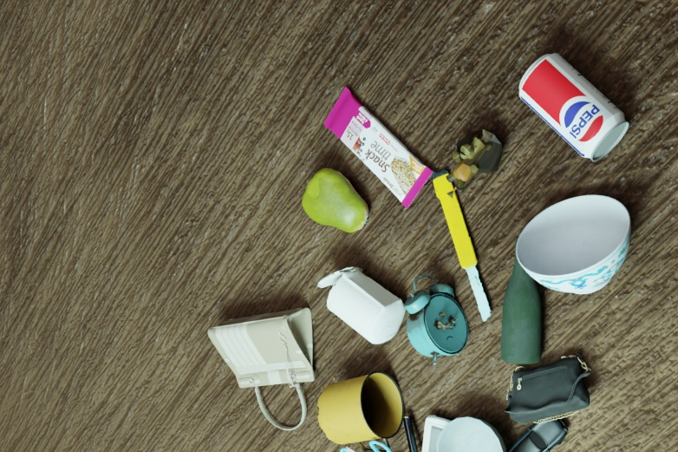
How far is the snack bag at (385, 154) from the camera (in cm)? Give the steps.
Edges: (334, 104), (420, 190)
True span ≈ 17.9 cm
Apparent span = √((420 - 334)² + (190 - 104)²) = 122 px
Focal length ≈ 800 px
Depth = focal length · true span / apparent span = 800 · 17.9 / 122 = 117.4 cm
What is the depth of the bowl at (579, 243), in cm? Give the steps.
Edges: (515, 244), (629, 243)
True span ≈ 14.2 cm
Apparent span = √((629 - 515)² + (244 - 243)²) = 114 px
Depth = focal length · true span / apparent span = 800 · 14.2 / 114 = 99.6 cm
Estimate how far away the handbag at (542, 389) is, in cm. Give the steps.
Edges: (506, 396), (589, 375)
True span ≈ 11.4 cm
Apparent span = √((589 - 506)² + (396 - 375)²) = 86 px
Depth = focal length · true span / apparent span = 800 · 11.4 / 86 = 106.0 cm
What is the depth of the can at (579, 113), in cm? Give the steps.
Edges: (530, 65), (615, 147)
True span ≈ 14.5 cm
Apparent span = √((615 - 530)² + (147 - 65)²) = 118 px
Depth = focal length · true span / apparent span = 800 · 14.5 / 118 = 98.3 cm
